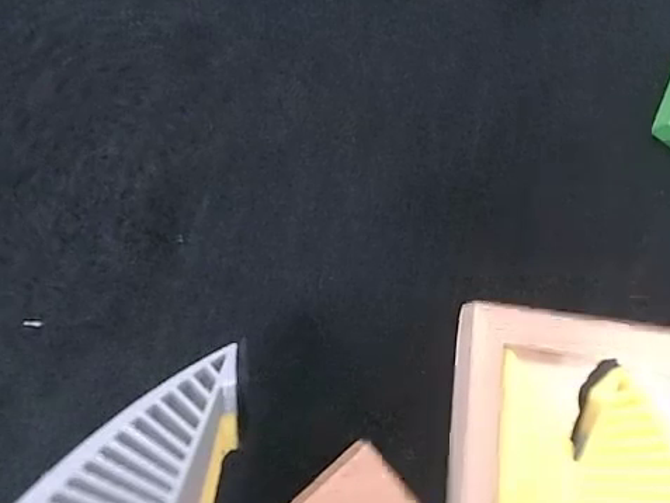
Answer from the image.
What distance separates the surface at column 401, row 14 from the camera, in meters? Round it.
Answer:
~0.19 meters.
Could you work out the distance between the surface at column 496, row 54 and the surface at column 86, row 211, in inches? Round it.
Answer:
~5 inches.
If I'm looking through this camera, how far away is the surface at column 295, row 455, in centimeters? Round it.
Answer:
~16 centimeters.
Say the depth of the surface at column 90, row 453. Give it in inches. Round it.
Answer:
~4 inches.
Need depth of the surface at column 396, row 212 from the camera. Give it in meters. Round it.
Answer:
~0.18 meters.
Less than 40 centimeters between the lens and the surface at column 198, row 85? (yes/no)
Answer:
Yes.
